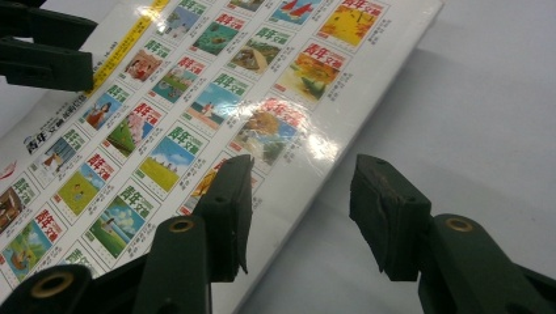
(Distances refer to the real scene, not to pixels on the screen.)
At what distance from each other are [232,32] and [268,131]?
0.074 metres

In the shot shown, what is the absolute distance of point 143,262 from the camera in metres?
0.062

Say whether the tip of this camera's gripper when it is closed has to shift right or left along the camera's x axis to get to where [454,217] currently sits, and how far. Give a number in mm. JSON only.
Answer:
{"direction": "right", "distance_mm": 34}

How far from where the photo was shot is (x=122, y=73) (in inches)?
7.32

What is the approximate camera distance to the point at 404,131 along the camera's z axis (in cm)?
15.2

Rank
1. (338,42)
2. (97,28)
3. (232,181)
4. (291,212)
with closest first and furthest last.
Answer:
(232,181) < (291,212) < (338,42) < (97,28)

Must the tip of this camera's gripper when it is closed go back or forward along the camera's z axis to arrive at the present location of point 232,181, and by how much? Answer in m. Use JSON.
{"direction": "back", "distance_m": 0.033}

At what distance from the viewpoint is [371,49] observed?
0.144 metres

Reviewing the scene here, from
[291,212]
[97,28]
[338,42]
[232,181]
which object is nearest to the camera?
[232,181]

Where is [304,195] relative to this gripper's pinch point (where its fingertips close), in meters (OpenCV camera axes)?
(0.003, 0.011, 0.016)

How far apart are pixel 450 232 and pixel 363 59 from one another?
0.104m

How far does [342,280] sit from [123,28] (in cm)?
21.5

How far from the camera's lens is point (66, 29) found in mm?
199

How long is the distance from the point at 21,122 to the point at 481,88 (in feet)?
0.949

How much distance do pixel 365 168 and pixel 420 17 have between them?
103mm

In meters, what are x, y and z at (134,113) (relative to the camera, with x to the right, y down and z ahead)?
(-0.087, -0.027, 0.172)

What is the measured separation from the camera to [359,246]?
0.135 m

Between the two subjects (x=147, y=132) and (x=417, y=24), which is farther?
(x=147, y=132)

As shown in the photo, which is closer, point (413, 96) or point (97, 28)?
point (413, 96)

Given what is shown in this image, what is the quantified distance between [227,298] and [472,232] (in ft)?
0.274

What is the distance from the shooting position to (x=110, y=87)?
0.185m

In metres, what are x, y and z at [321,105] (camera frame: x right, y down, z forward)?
(0.022, -0.026, 0.141)

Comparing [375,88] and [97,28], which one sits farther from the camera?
[97,28]

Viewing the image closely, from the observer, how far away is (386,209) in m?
0.074

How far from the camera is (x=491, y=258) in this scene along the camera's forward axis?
0.055 metres

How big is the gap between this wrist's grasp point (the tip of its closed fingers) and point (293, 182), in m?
0.021

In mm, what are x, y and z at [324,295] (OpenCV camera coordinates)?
(21, 63, 131)
